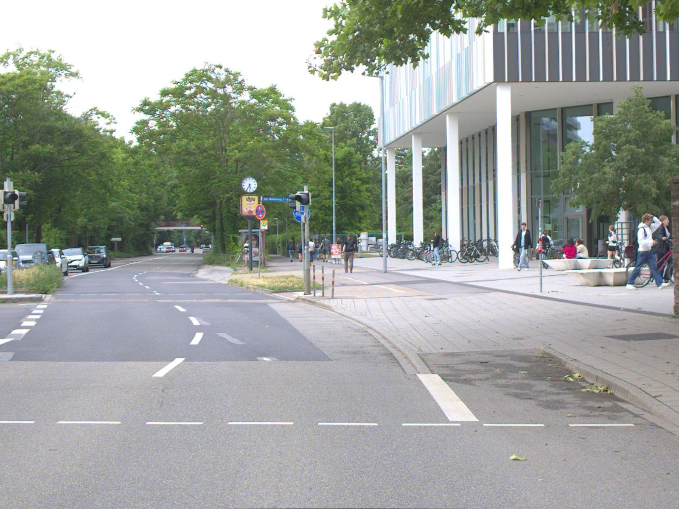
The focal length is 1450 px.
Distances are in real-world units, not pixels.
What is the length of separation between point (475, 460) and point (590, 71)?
55.1 meters

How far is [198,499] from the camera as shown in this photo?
27.8 ft

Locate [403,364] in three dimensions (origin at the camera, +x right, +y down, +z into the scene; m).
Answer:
(0.81, 1.38, 18.28)

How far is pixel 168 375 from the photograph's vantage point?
16.4 meters

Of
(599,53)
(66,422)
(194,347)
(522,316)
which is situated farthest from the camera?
(599,53)

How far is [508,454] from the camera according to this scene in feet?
34.4

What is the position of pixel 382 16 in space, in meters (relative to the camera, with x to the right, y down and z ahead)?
(0.56, -3.08, 18.87)

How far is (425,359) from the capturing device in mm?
18810

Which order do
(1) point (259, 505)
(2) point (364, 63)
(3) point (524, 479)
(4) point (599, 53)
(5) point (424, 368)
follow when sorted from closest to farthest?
(1) point (259, 505) → (3) point (524, 479) → (5) point (424, 368) → (2) point (364, 63) → (4) point (599, 53)

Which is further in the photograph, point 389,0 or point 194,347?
point 194,347

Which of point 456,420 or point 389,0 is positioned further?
point 389,0

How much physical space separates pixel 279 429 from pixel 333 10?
11801mm

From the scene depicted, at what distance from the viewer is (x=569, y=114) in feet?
250

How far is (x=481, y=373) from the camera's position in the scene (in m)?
16.9

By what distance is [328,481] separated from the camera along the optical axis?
30.1 feet

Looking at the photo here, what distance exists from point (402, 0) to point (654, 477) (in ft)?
32.4

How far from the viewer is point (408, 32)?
20800mm

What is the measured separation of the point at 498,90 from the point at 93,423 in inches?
2246

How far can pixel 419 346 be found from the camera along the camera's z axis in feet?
69.2

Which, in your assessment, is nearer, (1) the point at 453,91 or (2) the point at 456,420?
(2) the point at 456,420

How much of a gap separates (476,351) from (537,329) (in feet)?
13.3

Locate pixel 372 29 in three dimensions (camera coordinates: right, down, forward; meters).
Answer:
(0.43, -2.93, 19.01)

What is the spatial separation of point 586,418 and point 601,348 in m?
6.63
